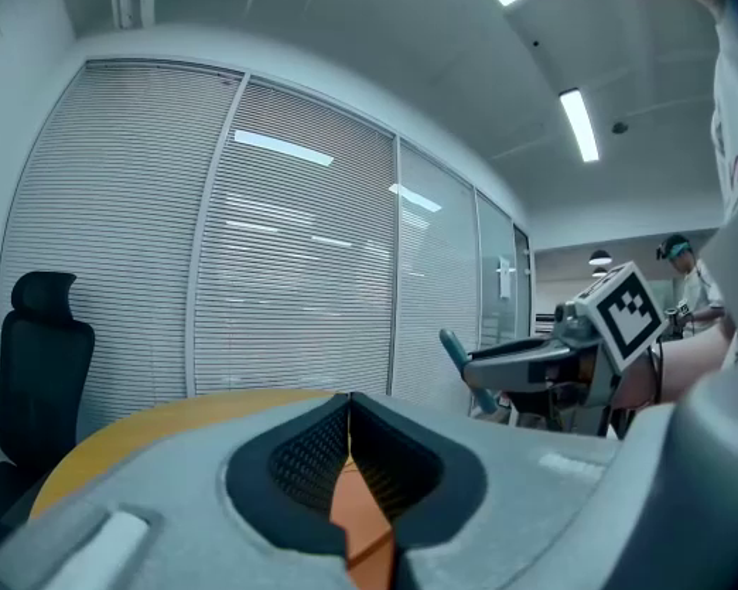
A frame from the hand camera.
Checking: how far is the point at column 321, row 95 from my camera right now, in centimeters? 101.9 cm from the camera.
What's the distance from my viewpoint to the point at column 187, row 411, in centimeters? Around 49.2 cm.
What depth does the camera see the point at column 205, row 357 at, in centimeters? Looks like 74.1 cm.
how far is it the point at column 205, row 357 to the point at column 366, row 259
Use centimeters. 94.9 cm or so.
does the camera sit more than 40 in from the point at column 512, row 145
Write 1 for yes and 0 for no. 1
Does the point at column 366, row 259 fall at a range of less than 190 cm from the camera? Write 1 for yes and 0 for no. 1
